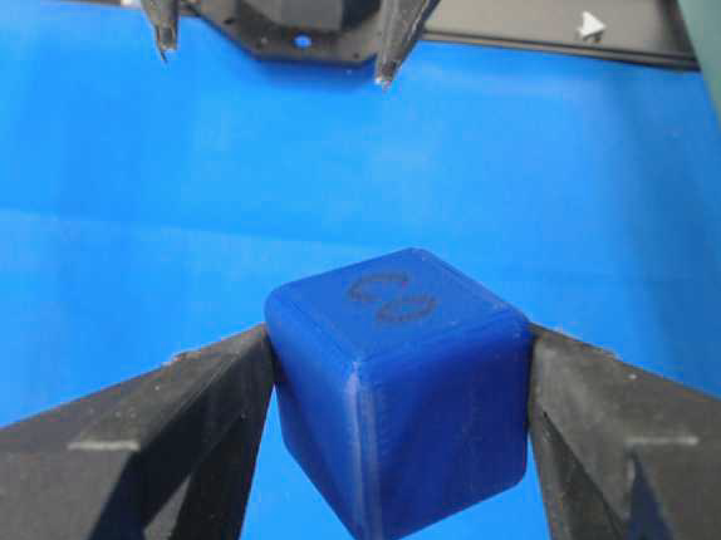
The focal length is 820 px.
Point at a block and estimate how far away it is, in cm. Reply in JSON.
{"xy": [396, 388], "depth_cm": 13.9}
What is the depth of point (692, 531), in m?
0.078
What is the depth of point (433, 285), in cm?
16.3
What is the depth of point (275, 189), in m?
0.587
